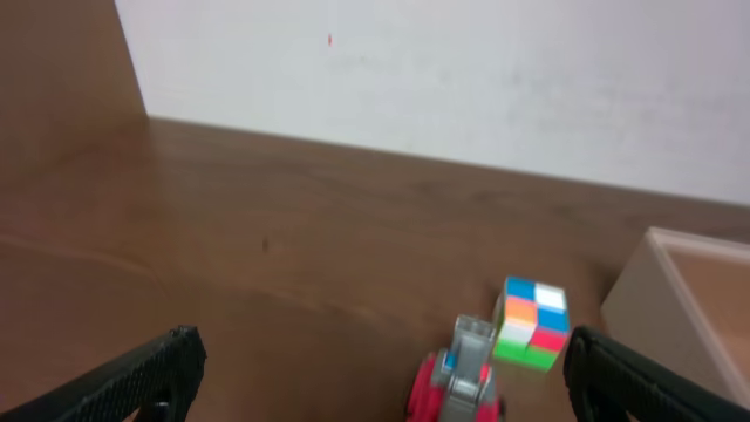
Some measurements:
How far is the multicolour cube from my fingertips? 25.5 centimetres
